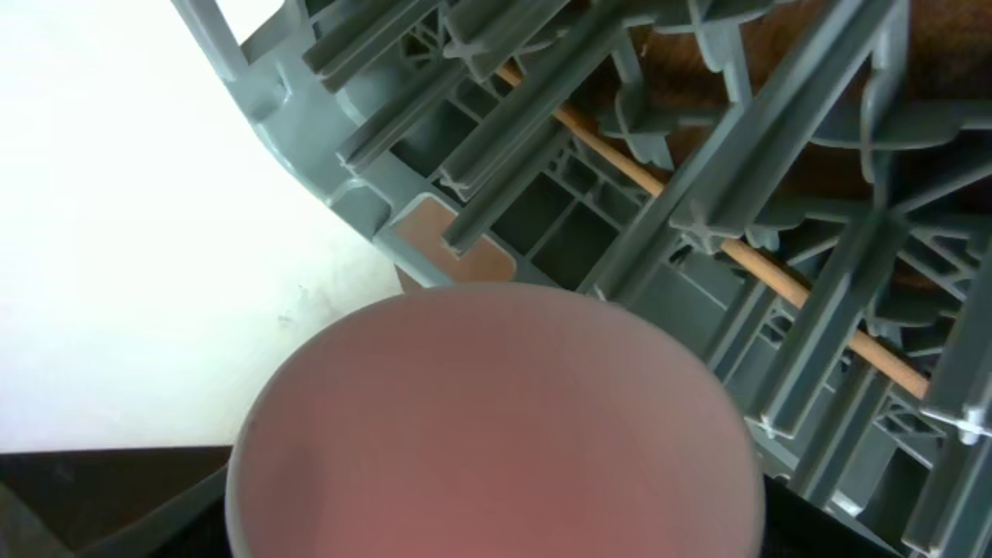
Query: How much reach is still needed along the approach axis to get level with the wooden chopstick near [750, 261]?
Result: approx. 10.0 cm
Query: Please say if the wooden chopstick near [750, 261] is on the left or right of the tool.
Result: right
